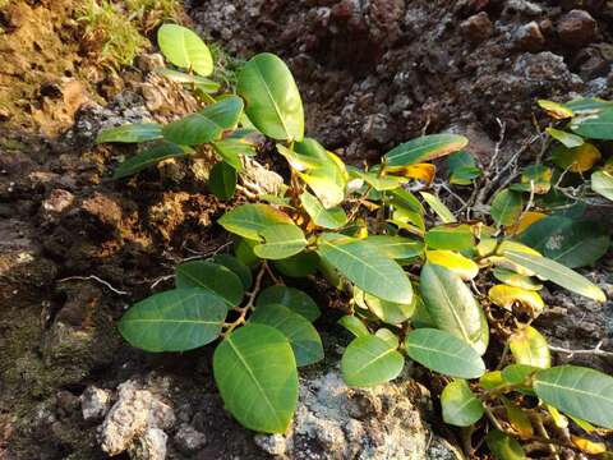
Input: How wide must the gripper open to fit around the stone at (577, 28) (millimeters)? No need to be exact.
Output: 52 millimetres
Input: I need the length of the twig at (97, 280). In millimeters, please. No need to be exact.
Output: 69 millimetres
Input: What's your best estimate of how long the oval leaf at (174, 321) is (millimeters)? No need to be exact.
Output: 89 millimetres
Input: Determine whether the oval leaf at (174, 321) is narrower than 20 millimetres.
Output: no
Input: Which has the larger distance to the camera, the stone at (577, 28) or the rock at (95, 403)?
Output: the stone
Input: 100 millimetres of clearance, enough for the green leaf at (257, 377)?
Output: yes
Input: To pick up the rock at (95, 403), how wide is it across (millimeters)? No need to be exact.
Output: 25 millimetres
